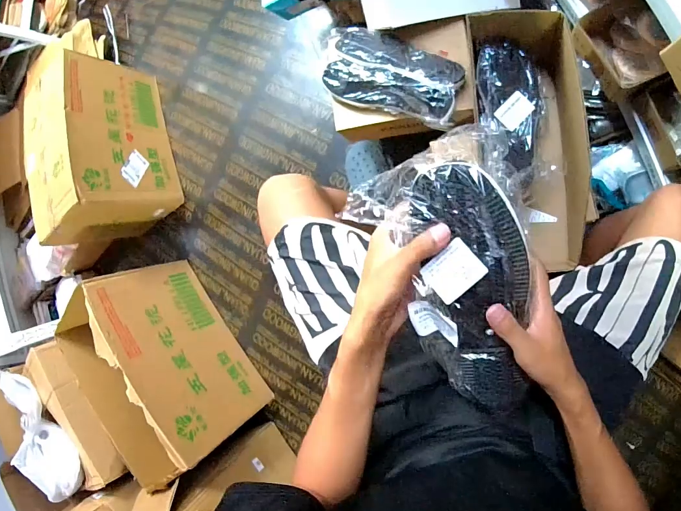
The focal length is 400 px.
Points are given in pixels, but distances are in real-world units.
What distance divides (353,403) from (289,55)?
1099 mm

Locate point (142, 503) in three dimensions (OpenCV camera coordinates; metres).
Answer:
(-0.616, 0.671, 0.893)

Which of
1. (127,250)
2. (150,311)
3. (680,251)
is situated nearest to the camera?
(680,251)

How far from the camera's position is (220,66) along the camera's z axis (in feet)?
4.054

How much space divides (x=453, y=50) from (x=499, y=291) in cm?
58.3

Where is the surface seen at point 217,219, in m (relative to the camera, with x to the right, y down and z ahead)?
(-0.404, -0.120, 1.262)

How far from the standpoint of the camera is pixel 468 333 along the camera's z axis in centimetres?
35.9

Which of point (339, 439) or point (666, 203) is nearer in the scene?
point (339, 439)

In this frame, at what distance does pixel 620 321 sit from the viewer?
0.417m

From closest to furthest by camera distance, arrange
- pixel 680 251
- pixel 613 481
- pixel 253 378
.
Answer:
pixel 613 481 < pixel 680 251 < pixel 253 378

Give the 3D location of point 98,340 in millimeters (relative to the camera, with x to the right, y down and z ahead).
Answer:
(-623, 187, 863)

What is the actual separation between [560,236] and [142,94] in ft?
4.759

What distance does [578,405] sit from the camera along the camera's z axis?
1.050 feet

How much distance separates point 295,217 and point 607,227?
0.516 m

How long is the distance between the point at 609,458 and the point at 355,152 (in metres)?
0.909

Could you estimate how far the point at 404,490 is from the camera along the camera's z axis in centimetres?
37.1

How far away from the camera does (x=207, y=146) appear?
1.257 m

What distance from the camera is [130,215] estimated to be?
112.0cm

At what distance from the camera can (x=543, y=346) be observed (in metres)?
0.324

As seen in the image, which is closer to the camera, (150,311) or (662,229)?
(662,229)

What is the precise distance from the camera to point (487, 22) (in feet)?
1.815

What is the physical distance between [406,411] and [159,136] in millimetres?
1253
